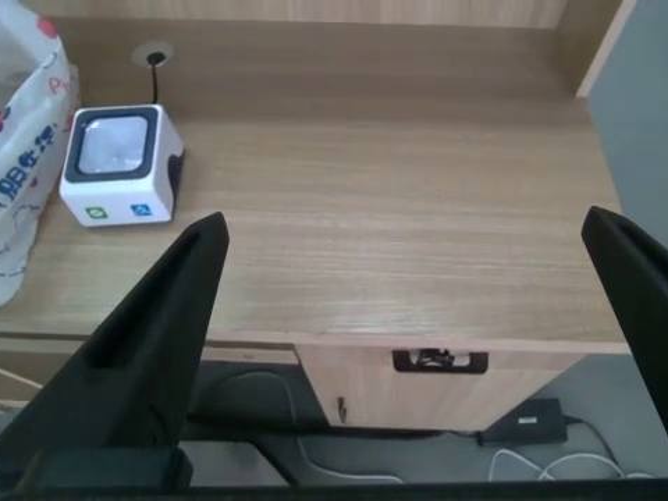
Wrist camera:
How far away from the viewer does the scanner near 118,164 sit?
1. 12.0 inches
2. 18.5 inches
2
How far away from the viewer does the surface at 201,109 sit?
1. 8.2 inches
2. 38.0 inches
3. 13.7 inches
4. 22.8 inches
4
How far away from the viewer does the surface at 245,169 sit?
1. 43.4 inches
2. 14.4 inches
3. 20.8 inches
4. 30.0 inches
3
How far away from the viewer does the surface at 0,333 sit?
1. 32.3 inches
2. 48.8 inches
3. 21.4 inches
3
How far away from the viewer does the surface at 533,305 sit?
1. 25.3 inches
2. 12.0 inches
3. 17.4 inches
3
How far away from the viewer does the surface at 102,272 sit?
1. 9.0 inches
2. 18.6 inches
2
